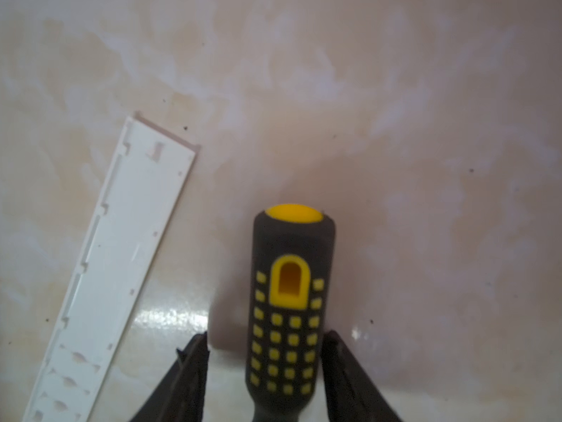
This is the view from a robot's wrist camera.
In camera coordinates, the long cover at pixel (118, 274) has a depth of 9.5 centimetres.
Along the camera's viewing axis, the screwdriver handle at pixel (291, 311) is 7.0 centimetres out.
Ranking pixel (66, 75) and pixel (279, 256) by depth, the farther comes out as pixel (66, 75).
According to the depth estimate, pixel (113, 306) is 9.7 centimetres from the camera.
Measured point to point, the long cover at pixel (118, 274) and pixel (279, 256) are 7.5 centimetres apart.
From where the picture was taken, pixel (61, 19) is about 8.5 centimetres away.
